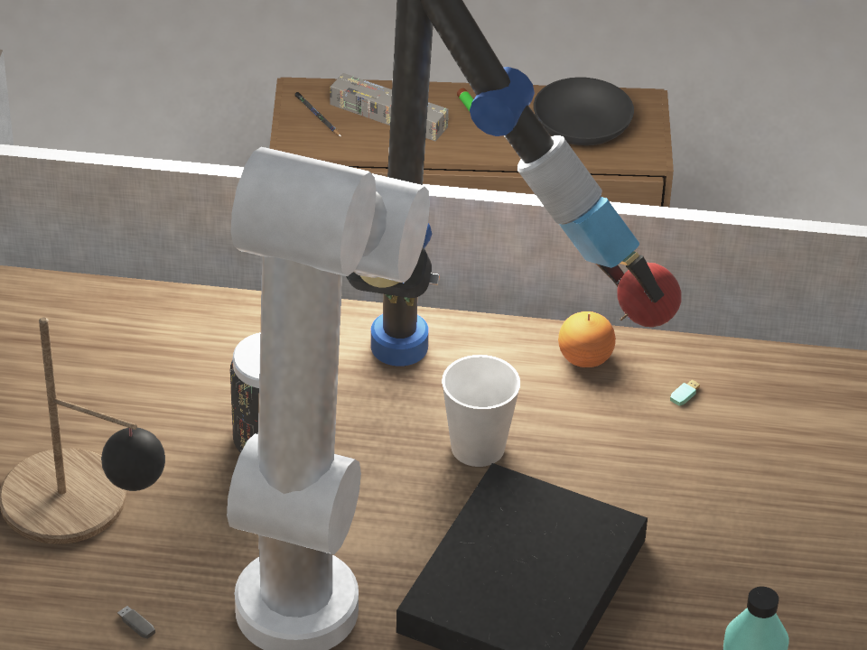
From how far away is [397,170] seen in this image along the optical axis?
2.822 metres

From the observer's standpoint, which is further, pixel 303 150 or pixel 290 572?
pixel 303 150

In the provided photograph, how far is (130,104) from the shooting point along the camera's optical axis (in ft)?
15.380

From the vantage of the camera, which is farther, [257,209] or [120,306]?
[120,306]

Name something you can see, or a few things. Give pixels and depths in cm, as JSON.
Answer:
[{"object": "ball", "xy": [133, 459], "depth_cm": 263.4}, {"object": "box", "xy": [522, 569], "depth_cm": 272.4}]

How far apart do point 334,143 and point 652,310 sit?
1.208 meters

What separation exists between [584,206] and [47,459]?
2.194 feet

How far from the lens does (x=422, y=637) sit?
268.9cm

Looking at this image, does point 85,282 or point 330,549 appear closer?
point 330,549

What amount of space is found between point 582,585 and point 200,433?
497 mm

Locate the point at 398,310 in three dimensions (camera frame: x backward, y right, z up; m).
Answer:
(-2.962, -0.040, 0.017)

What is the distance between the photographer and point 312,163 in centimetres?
237.4

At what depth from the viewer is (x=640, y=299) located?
109.69 inches

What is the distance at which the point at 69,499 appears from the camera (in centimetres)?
281.8

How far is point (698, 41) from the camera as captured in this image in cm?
487.0

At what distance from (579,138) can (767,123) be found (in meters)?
0.921

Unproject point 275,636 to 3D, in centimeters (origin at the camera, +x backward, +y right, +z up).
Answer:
(-265.6, -16.5, -32.5)

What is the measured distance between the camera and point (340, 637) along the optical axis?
268.4cm
